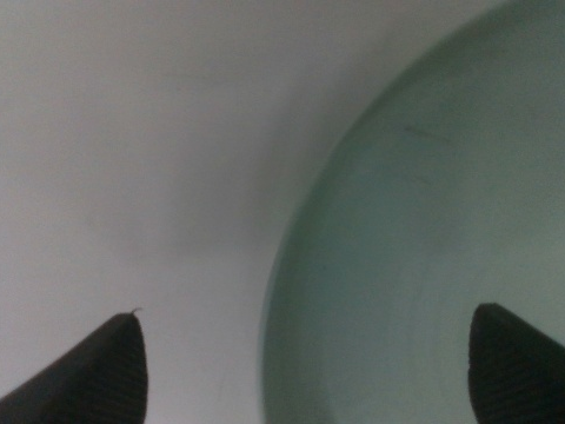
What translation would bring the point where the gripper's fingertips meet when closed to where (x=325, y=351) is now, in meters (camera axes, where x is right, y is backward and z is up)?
(0.006, -0.036, -0.011)

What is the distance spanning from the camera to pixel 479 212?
14.6 centimetres

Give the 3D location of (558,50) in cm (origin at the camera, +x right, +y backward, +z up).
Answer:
(7.1, -13.7, 4.2)

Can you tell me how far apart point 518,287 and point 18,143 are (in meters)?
0.141

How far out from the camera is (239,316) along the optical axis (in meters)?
0.151

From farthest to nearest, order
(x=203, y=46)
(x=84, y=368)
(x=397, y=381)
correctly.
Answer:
(x=397, y=381) → (x=203, y=46) → (x=84, y=368)

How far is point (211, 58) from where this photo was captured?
0.134 metres

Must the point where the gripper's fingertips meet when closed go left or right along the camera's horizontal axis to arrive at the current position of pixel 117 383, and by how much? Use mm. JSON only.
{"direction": "left", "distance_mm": 38}

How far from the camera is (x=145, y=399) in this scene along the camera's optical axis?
0.118 m

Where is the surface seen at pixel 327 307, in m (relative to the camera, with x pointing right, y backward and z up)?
(0.013, -0.151, -0.027)

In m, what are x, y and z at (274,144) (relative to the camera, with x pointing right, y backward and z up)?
(-0.002, -0.140, 0.018)

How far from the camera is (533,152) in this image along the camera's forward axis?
142 millimetres

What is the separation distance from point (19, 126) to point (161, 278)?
53mm

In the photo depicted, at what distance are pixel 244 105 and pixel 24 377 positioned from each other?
0.098 meters

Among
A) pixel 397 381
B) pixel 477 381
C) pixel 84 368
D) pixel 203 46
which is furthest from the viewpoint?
pixel 397 381

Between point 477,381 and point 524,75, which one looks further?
point 524,75

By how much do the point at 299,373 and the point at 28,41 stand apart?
0.114m

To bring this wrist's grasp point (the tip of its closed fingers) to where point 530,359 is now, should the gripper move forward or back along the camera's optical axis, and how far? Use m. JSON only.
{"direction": "back", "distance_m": 0.028}

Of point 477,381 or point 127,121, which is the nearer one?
point 477,381

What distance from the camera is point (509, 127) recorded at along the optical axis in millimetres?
141

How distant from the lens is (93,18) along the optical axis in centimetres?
13.1

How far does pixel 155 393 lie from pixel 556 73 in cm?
14.1

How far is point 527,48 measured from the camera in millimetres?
136

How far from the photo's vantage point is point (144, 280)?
0.147 m

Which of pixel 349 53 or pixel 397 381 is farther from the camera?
pixel 397 381

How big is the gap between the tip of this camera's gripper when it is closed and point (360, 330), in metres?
0.038

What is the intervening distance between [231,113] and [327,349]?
72 mm
